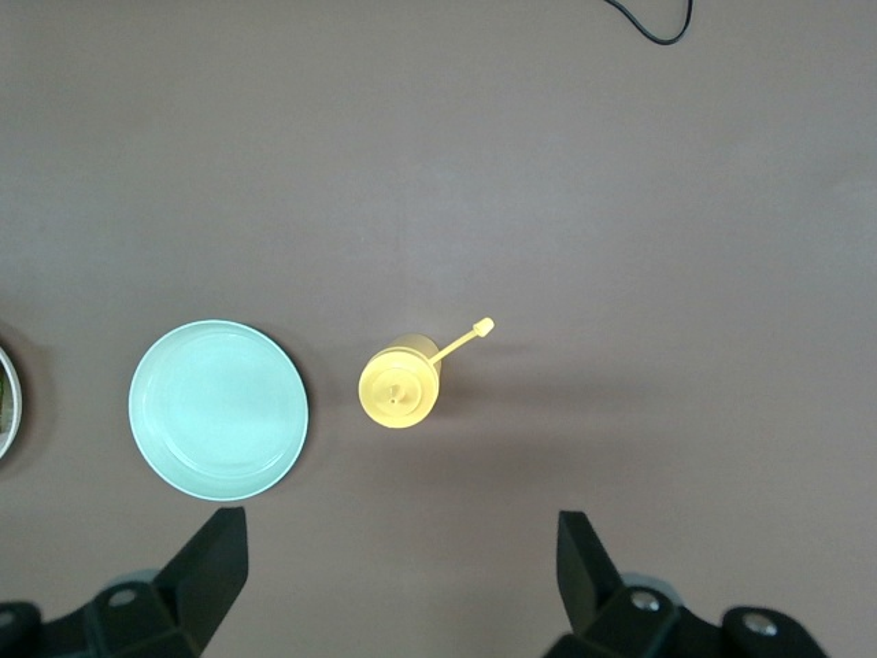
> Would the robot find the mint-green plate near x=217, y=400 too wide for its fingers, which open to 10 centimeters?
Yes.
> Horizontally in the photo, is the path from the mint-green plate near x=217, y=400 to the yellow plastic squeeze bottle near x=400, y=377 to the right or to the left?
Right.
